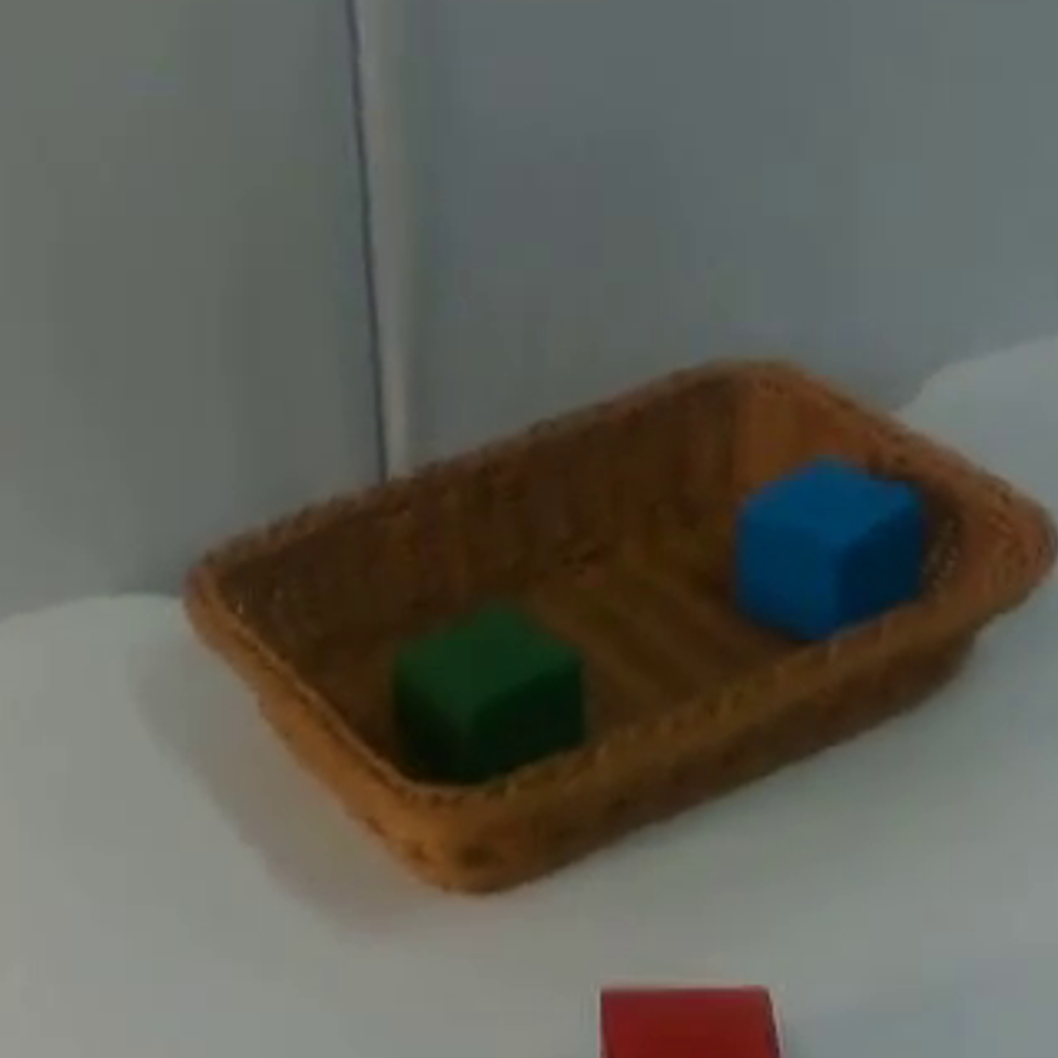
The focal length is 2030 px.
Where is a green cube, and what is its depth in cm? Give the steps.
Pixel: (482, 691)
Edges: (400, 726), (579, 657)
Size in the image = sqrt((579 - 400)^2 + (726 - 657)^2) = 192 px
Physical size: about 6.8 cm
Depth = focal length * physical size / size in the image = 2030 * 6.8 / 192 = 71.9 cm
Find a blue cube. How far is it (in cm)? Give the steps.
Pixel: (837, 535)
Edges: (737, 550), (923, 550)
Size in the image = 923 - 737 = 186 px
Physical size: about 7.0 cm
Depth = focal length * physical size / size in the image = 2030 * 7.0 / 186 = 76.4 cm
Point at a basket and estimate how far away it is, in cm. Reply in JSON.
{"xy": [595, 519], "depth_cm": 84.2}
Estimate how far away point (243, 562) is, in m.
0.764
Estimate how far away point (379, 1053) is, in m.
0.644
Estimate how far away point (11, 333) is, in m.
0.781
